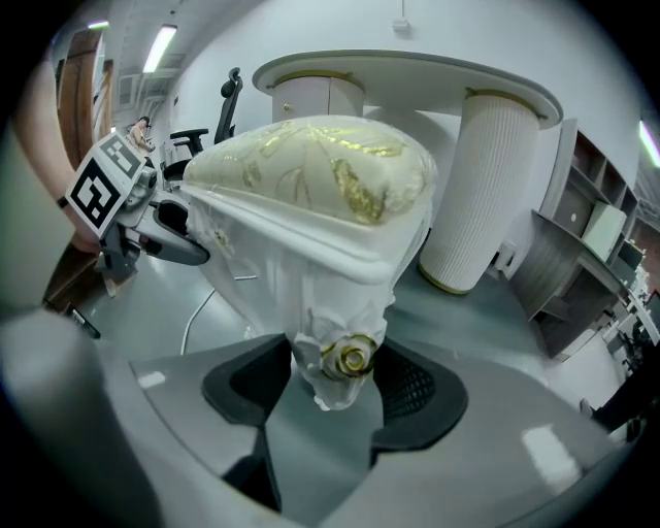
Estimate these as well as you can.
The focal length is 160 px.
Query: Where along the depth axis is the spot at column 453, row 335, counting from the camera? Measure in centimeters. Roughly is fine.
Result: That's 41 cm.
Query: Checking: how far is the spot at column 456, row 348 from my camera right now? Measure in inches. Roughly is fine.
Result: Approximately 15 in.
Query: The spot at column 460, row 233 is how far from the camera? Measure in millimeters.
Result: Looks like 451 mm.
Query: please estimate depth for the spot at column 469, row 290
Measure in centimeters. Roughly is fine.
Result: The spot at column 469, row 290 sits about 53 cm away.
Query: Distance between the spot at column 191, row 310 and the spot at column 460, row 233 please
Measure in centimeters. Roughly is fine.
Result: That's roughly 97 cm.
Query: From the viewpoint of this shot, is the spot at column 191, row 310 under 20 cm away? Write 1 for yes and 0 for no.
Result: 0
